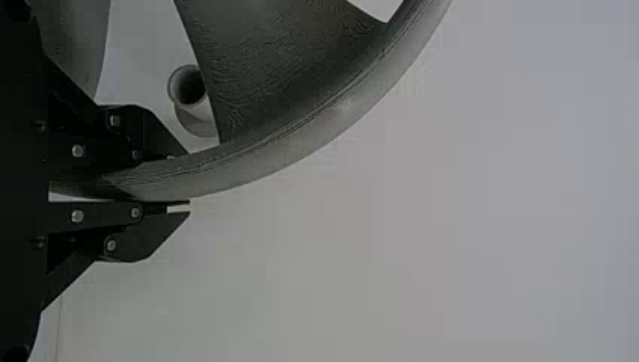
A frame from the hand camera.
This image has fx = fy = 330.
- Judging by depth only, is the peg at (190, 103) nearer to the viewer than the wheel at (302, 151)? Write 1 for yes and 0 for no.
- 0
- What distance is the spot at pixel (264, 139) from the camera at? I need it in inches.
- 4.3 inches
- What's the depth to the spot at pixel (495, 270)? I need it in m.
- 0.355 meters
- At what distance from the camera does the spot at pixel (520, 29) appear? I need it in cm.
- 37.4 centimeters
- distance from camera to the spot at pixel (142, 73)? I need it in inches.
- 15.6 inches
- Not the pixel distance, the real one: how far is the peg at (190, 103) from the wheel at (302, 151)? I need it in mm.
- 215 millimeters
